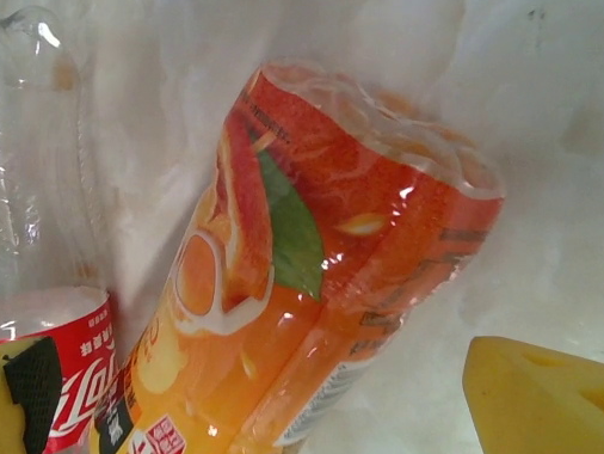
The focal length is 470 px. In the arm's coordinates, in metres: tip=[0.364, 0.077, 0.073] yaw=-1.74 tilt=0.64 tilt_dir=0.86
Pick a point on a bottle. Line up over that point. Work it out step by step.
Bottle: at (22, 256)
Spot straight below the gripper: (272, 352)
Offset right in the picture ≈ -0.124 m
Offset up in the picture ≈ -0.004 m
Picture right, in the arm's axes = (cos(yaw), sin(yaw)) = (cos(-1.74), sin(-1.74)) = (-0.168, -0.986)
Picture up, in the arm's axes = (-sin(yaw), cos(yaw)) = (0.986, -0.168)
Move = offset right × picture right + offset up × picture up = -0.124 × (-0.168, -0.986) + (-0.004) × (0.986, -0.168) = (0.017, 0.123) m
Goal = tip + move = (0.364, 0.077) + (0.017, 0.123) = (0.381, 0.200) m
Distance to move = √(0.017² + 0.123²) = 0.124 m
Already lined up (within 0.02 m)? 0.124 ≥ 0.02, so no
